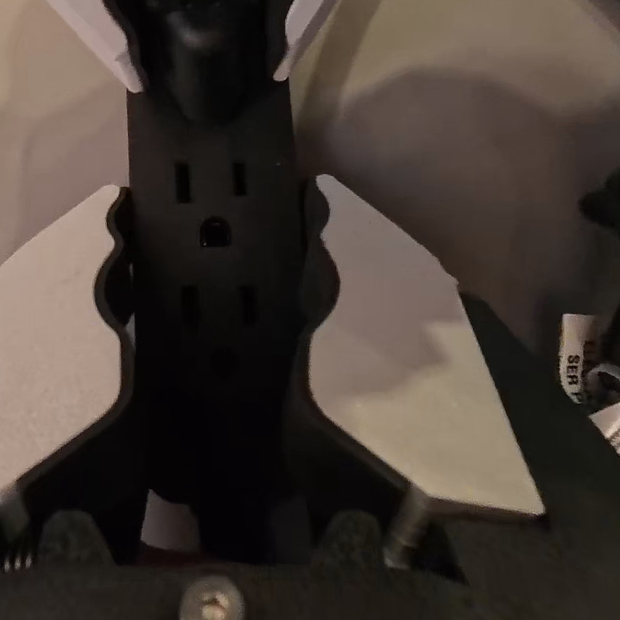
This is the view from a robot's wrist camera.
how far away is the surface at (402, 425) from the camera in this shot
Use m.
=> The surface at (402, 425) lies at roughly 0.076 m from the camera.
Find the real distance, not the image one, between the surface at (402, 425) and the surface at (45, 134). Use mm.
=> Straight-line distance, the surface at (402, 425) to the surface at (45, 134): 121 mm.
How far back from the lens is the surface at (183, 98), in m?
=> The depth of the surface at (183, 98) is 0.105 m.
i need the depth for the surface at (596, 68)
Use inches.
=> Looking through the camera, the surface at (596, 68) is about 6.1 in away.
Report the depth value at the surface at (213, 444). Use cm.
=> The z-distance from the camera to the surface at (213, 444) is 11.7 cm.
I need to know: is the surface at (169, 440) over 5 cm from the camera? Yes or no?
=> yes
